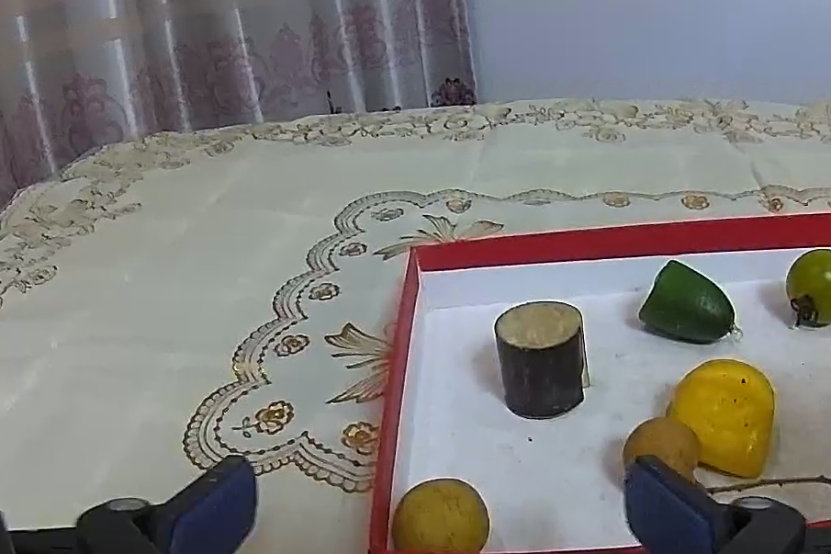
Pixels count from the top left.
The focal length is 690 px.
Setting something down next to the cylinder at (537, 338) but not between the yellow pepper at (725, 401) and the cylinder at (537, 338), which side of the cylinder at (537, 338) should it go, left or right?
left
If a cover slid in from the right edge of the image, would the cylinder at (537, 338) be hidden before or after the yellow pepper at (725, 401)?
after
